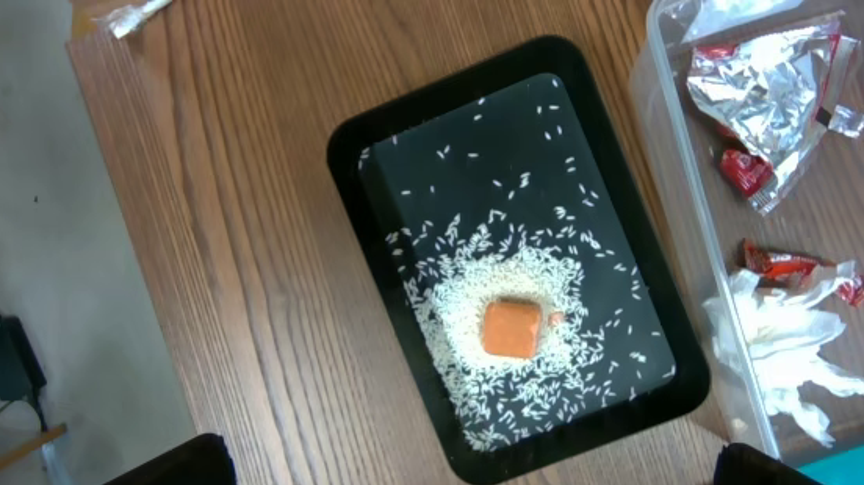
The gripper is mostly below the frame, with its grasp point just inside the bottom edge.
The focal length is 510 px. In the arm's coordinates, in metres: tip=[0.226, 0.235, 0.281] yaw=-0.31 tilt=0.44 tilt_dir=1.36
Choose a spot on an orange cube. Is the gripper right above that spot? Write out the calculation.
Orange cube: pixel (512, 319)
Going straight down, the gripper lands at: (489, 325)
Gap right in the picture ≈ 0.016 m
Gap up in the picture ≈ 0.004 m
Picture right, in the arm's axes = (cos(yaw), sin(yaw)) = (cos(-0.31), sin(-0.31)) = (0.952, -0.305)
Picture up, in the arm's axes = (-sin(yaw), cos(yaw)) = (0.305, 0.952)
Move = gap right × picture right + gap up × picture up = 0.016 × (0.952, -0.305) + 0.004 × (0.305, 0.952) = (0.016, -0.001) m
Target = tip + move = (0.226, 0.235) + (0.016, -0.001) = (0.242, 0.234) m
Length of the move = √(0.016² + (-0.001)²) = 0.016 m
Lined up (within 0.02 m)? 0.016 < 0.02, so yes
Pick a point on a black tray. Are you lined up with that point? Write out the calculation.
Black tray: pixel (547, 55)
Going straight down, the gripper lands at: (489, 325)
Gap right in the picture ≈ 0.040 m
Gap up in the picture ≈ 0.194 m
Picture right, in the arm's axes = (cos(yaw), sin(yaw)) = (cos(-0.31), sin(-0.31)) = (0.952, -0.305)
Picture up, in the arm's axes = (-sin(yaw), cos(yaw)) = (0.305, 0.952)
Move = gap right × picture right + gap up × picture up = 0.040 × (0.952, -0.305) + 0.194 × (0.305, 0.952) = (0.097, 0.172) m
Target = tip + move = (0.226, 0.235) + (0.097, 0.172) = (0.323, 0.407) m
Length of the move = √(0.097² + 0.172²) = 0.197 m
Lined up (within 0.02 m)? 0.197 ≥ 0.02, so no
